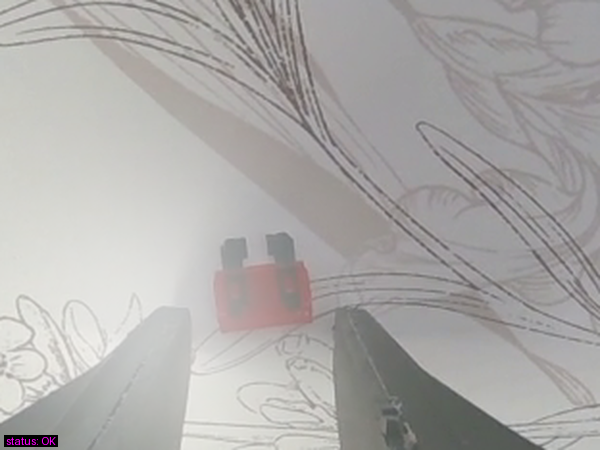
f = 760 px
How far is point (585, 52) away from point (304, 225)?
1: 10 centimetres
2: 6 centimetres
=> 2
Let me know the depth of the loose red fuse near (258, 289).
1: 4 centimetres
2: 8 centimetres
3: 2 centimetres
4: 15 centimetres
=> 4
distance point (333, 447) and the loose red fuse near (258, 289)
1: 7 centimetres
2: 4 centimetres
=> 2
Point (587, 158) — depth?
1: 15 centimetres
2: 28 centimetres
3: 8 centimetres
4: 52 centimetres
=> 1
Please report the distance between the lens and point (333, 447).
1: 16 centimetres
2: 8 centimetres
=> 1
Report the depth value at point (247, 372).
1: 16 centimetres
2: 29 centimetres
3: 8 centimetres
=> 1
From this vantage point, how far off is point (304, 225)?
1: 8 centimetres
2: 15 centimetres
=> 2
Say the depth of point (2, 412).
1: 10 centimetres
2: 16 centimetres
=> 2
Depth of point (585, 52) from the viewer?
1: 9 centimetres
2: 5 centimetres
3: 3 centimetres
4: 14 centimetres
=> 4
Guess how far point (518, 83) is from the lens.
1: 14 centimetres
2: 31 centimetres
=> 1
